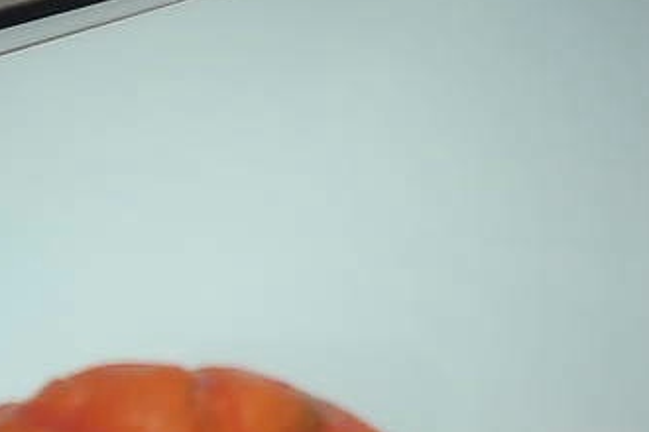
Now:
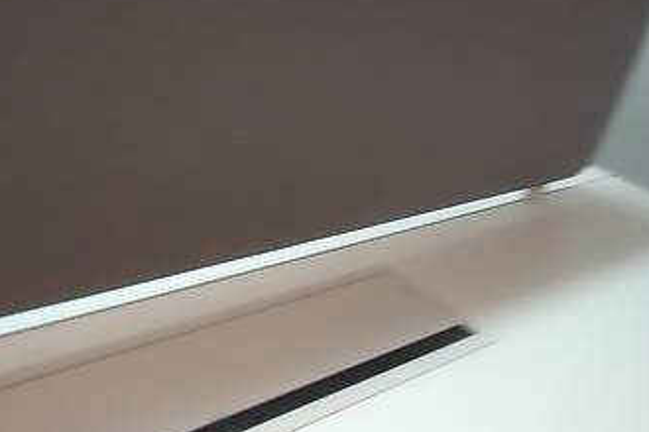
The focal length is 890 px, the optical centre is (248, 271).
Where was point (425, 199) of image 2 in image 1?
out of view
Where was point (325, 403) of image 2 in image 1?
[94, 13]
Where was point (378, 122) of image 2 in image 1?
out of view
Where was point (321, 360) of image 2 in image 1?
out of view
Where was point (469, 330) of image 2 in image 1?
out of view
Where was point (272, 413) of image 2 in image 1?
[14, 21]
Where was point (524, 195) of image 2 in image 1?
out of view
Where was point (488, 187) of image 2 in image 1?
out of view
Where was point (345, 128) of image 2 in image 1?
out of view
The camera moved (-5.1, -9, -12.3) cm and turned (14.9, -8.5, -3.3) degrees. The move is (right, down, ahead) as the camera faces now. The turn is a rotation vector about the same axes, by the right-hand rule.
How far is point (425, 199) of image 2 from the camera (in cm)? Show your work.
Same point in image 1: out of view, so can't triangulate
Depth ≈ 77.4 cm
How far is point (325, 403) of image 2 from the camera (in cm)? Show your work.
Same point in image 1: (94, 13)
Lens distortion: small
Without the rotation = (94, 13) rotated by (-14.9, 8.5, 3.3) degrees = (239, 249)
Shift in y = 249 - 403 = -154 px
Pixels from centre = 249 - 271 = -22 px
Depth = (focal length * move down - pixels from centre * move ahead) / shift = (890 * (-9) - (-22) * (-12.3)) / (-154) = (-8010 - 270.6) / (-154) = -8280.6 / (-154) = 53.8 cm
